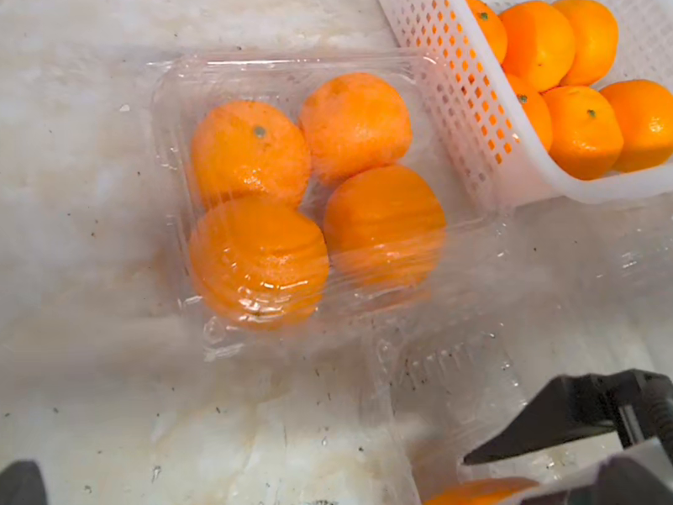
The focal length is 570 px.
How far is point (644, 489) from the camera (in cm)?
8.5
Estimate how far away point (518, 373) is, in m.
0.381
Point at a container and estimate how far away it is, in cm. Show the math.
Position in the image: (201, 84)
Edge pixels: (314, 56), (347, 340)
Size in pixels = √((347 − 314)² + (340 − 56)²) = 286 px
Actual size ≈ 20.3 cm
Depth = focal length × actual size ÷ size in pixels = 570 × 20.3 ÷ 286 = 40.5 cm
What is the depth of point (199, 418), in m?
0.294
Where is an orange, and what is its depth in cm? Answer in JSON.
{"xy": [643, 105], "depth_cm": 45.6}
